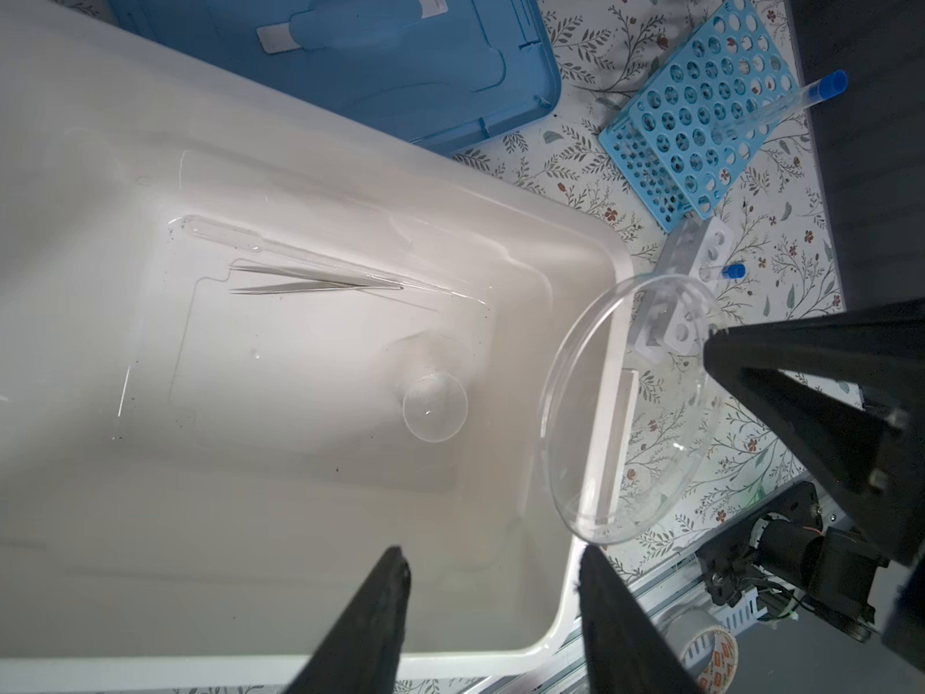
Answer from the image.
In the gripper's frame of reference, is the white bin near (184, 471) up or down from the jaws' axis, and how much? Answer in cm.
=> down: 12.8 cm
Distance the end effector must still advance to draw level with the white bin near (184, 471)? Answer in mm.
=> approx. 172 mm
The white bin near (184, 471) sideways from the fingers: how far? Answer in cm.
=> left: 23.6 cm
